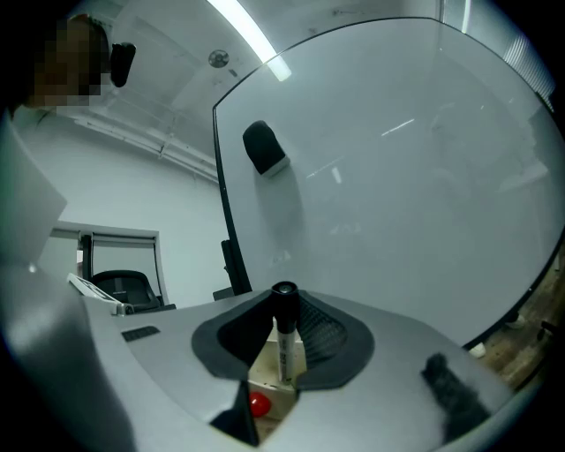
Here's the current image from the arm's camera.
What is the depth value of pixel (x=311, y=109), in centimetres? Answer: 19.4 centimetres
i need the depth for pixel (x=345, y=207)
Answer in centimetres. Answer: 16.1 centimetres
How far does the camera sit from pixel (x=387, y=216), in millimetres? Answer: 136 millimetres
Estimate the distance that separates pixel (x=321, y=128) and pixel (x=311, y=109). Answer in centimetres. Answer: 5.8 centimetres
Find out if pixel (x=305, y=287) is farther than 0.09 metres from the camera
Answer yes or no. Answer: yes
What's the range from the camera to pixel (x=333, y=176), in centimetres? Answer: 17.2 centimetres
